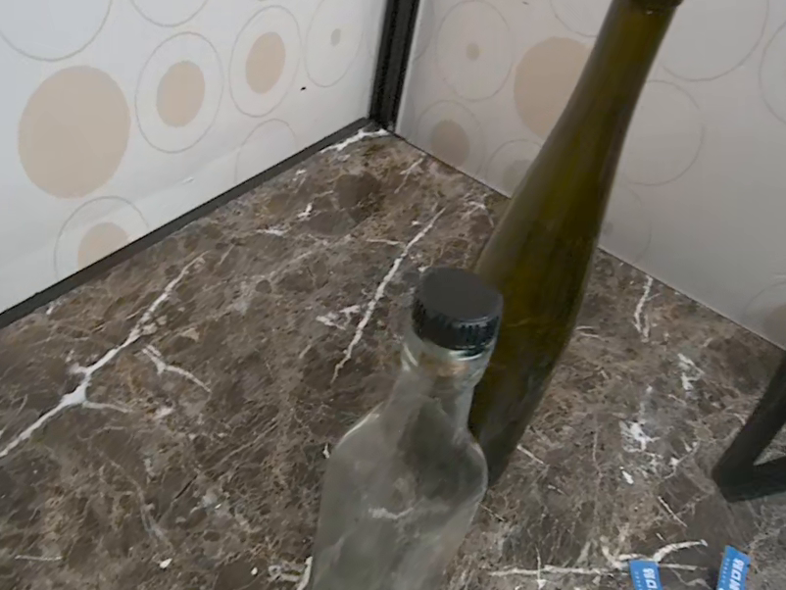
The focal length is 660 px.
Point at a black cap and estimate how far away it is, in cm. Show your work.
Location: (455, 301)
Endpoints: (415, 299), (499, 320)
Size in the image = sqrt((499 - 415)^2 + (320 - 299)^2) = 87 px
Physical size ≈ 2.7 cm
Distance = focal length * physical size / size in the image = 660 * 2.7 / 87 = 20.5 cm
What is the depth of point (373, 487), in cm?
25.5
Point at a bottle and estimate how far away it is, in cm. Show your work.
Location: (403, 484)
Endpoints: (331, 453), (474, 515)
Size in the image = sqrt((474 - 331)^2 + (515 - 453)^2) = 156 px
Physical size ≈ 6.3 cm
Distance = focal length * physical size / size in the image = 660 * 6.3 / 156 = 26.7 cm
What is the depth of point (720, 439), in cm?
55.8
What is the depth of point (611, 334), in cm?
62.6
